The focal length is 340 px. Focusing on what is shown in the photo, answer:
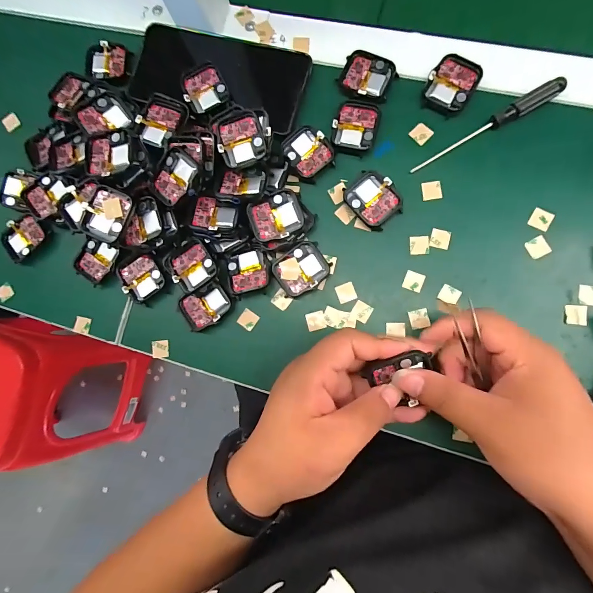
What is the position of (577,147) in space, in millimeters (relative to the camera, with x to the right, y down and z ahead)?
(228, -121, 278)

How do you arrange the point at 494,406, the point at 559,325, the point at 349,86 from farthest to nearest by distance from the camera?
the point at 349,86, the point at 559,325, the point at 494,406

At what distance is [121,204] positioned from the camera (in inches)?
10.97

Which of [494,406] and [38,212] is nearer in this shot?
[494,406]

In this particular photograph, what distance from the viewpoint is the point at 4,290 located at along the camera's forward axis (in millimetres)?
336

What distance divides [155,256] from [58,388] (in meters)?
0.615

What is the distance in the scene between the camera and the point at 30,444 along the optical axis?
0.692 m

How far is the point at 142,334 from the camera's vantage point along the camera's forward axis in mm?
317

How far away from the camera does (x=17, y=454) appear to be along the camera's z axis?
2.213ft

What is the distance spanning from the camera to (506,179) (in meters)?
0.284

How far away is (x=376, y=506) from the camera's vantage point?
245 mm

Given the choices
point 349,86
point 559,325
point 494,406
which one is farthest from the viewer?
point 349,86

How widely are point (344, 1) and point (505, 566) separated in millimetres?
463

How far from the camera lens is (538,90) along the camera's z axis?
27.3 cm

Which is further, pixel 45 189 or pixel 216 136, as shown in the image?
pixel 45 189

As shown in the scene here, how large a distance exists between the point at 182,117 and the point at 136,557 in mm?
356

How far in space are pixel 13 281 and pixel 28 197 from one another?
90mm

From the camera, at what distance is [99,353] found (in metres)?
0.794

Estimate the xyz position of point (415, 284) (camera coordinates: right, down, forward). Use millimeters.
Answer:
(99, -10, 286)

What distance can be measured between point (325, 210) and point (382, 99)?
107 mm

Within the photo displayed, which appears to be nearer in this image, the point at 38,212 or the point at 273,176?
the point at 273,176

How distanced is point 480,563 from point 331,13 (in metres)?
0.449

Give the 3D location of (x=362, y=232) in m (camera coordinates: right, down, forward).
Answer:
(0.057, -0.056, 0.296)
